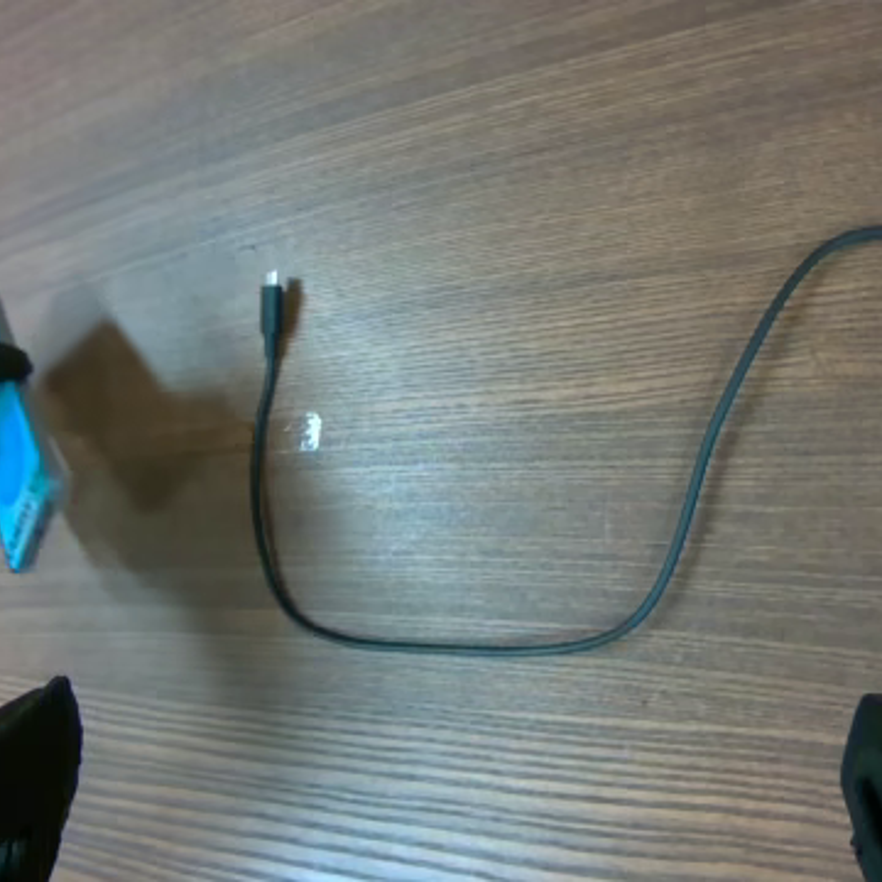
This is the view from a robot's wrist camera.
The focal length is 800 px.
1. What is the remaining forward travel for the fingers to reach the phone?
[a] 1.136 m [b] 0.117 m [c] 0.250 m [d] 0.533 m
[c] 0.250 m
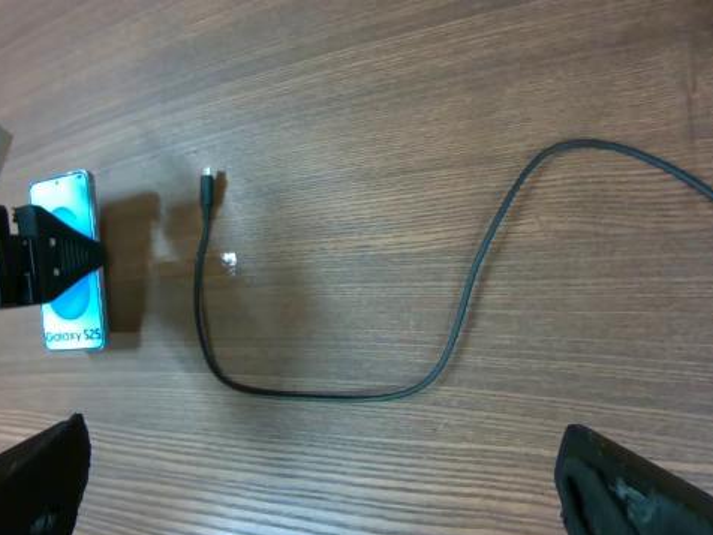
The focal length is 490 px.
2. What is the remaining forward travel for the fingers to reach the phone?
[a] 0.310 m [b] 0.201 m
[a] 0.310 m
